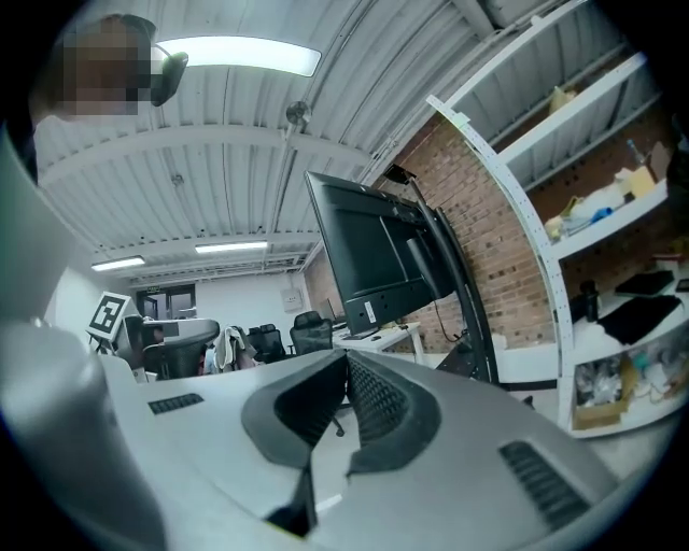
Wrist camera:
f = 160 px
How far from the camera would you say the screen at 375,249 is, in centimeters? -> 60.7 centimeters
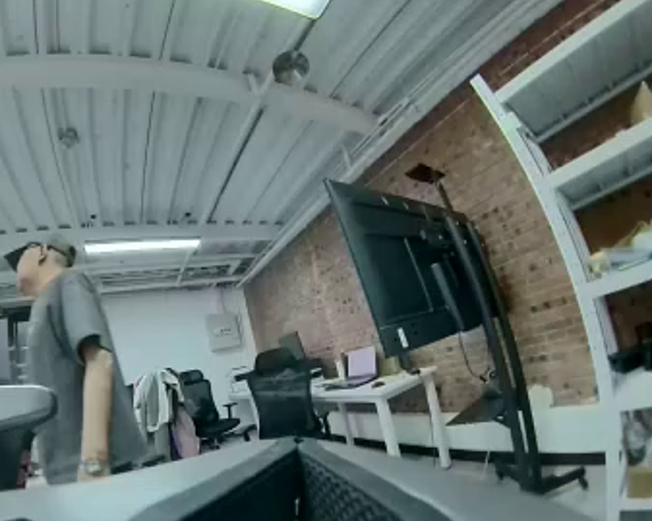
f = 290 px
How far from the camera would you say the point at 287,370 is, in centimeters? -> 214.0 centimeters
